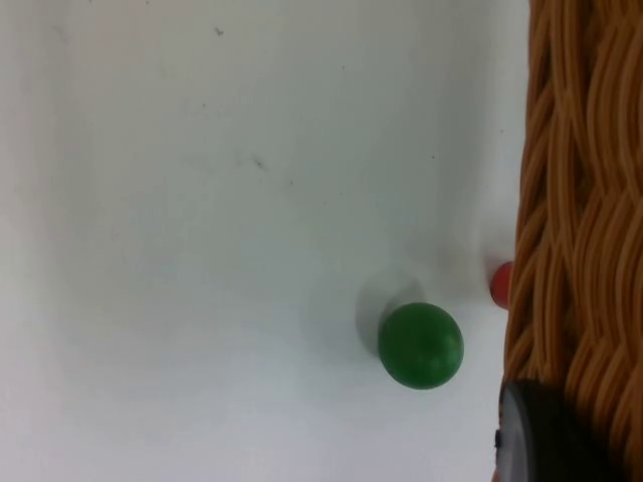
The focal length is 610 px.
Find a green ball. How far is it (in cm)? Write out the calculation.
Pixel: (420, 345)
Edge pixels: (401, 306), (440, 384)
Apparent size = √((440 − 401)² + (384 − 306)²) = 87 px
Real size ≈ 4.3 cm
Depth = focal length × real size ÷ apparent size = 610 × 4.3 ÷ 87 = 30.1 cm
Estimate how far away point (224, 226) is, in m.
0.285
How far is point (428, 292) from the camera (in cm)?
33.8
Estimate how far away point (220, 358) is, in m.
0.293
